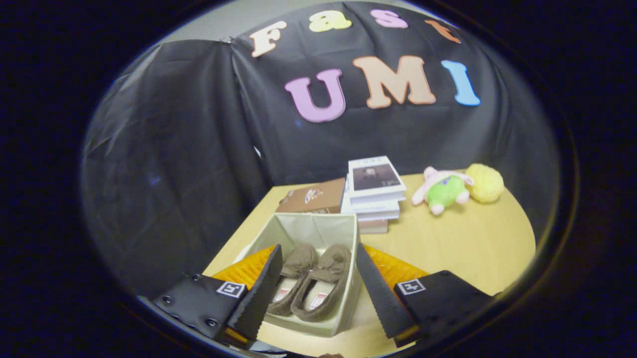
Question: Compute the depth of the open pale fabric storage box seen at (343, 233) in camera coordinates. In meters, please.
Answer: about 0.339 metres

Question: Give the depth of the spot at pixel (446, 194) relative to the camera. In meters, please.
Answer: about 0.393 metres

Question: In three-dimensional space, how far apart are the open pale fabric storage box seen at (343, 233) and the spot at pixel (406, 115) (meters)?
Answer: about 0.718 metres

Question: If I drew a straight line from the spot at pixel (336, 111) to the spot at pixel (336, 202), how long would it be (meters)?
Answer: about 0.573 metres

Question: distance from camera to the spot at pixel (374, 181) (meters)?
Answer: about 0.511 metres

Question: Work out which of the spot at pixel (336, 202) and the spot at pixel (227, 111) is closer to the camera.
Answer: the spot at pixel (336, 202)

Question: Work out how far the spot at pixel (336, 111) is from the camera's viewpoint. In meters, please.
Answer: about 0.771 metres

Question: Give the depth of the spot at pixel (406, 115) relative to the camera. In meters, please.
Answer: about 0.666 metres

